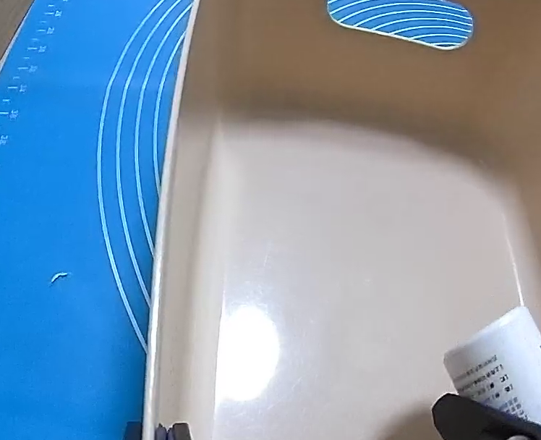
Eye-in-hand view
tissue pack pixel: not in view
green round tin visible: no
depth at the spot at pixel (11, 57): 305 millimeters
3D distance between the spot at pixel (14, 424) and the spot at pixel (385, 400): 163 millimeters
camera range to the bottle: 162 millimeters
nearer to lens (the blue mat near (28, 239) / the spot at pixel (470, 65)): the blue mat near (28, 239)
